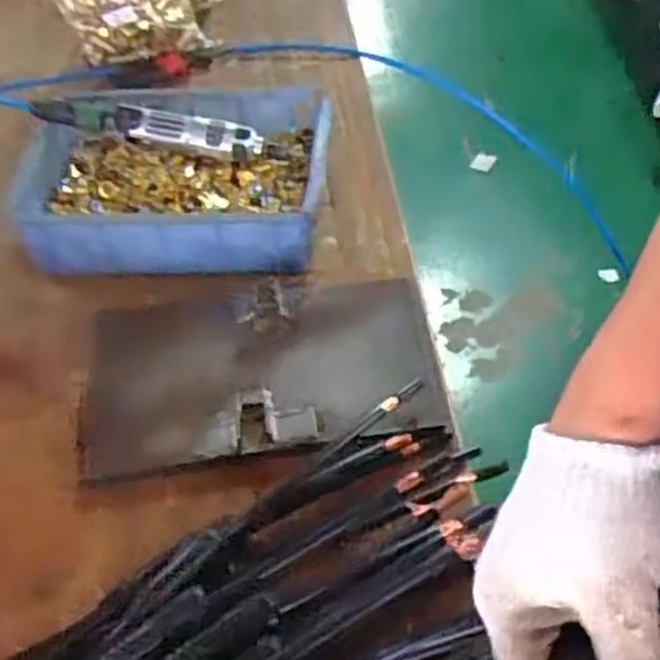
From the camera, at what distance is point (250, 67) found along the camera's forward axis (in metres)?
1.054

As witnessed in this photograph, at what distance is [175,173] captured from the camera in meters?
0.849

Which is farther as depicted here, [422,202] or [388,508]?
[422,202]

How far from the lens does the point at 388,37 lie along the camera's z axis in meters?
2.808

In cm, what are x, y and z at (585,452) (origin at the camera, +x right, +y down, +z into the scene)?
(11.2, 5.4, 35.9)

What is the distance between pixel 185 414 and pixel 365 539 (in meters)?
0.209

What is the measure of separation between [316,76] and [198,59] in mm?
152

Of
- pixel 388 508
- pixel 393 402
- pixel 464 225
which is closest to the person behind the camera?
pixel 388 508

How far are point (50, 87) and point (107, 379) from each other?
0.457m

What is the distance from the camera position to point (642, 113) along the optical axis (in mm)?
2393

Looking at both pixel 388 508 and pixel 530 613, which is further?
pixel 388 508

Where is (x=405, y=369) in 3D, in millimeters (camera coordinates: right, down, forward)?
(64, 33, 695)

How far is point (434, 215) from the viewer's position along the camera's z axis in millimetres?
2002

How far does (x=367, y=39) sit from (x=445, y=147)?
90.9cm

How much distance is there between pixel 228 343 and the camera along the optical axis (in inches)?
29.73

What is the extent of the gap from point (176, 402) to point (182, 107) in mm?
320

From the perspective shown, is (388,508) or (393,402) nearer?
(388,508)

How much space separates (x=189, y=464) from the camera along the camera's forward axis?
0.659 metres

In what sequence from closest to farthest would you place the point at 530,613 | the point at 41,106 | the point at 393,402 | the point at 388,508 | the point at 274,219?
the point at 530,613 → the point at 388,508 → the point at 393,402 → the point at 274,219 → the point at 41,106

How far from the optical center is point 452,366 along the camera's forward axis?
1.645m

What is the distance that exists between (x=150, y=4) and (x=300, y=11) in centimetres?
33.0

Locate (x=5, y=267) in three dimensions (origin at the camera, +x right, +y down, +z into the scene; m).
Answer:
(-0.320, -0.062, 0.816)

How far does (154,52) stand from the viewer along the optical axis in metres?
1.031
